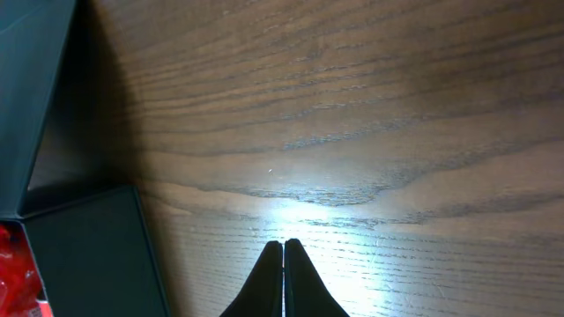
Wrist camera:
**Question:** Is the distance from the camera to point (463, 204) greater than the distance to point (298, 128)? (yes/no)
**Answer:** no

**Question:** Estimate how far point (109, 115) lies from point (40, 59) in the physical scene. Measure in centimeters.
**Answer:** 5.9

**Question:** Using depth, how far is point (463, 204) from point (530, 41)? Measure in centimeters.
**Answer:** 7.4

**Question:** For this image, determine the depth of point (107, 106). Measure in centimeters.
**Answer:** 23.9

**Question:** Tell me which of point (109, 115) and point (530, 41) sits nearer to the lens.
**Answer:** point (530, 41)

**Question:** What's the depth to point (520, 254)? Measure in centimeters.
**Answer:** 13.0

